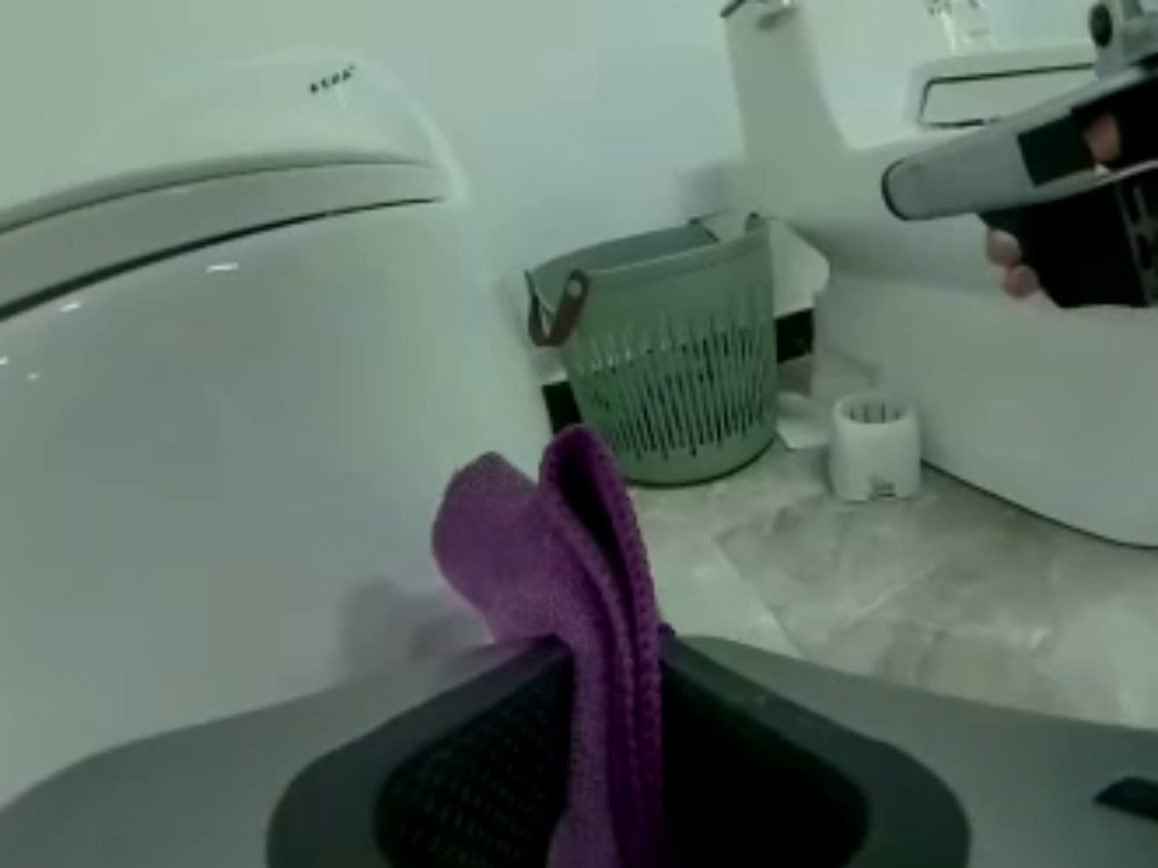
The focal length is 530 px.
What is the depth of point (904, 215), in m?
0.19
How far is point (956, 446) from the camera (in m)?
0.56
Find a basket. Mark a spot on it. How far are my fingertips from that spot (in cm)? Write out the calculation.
Where the fingertips would meet: pixel (632, 623), depth ~ 11.0 cm
Basket: pixel (662, 330), depth ~ 61.8 cm
Ahead = object depth - fingertip depth = 61.8 - 11.0 = 50.8 cm
Right of the fingertips ~ 7.0 cm
Down from the fingertips ~ -11.3 cm
Straight-line distance = sqrt(ahead**2 + right**2 + down**2) = sqrt(50.8**2 + 7.0**2 + (-11.3)**2) = 52.5 cm
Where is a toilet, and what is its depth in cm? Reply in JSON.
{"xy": [858, 43], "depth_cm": 54.5}
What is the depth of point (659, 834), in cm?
8.7
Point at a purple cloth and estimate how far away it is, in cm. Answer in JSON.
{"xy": [547, 558], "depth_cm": 10.1}
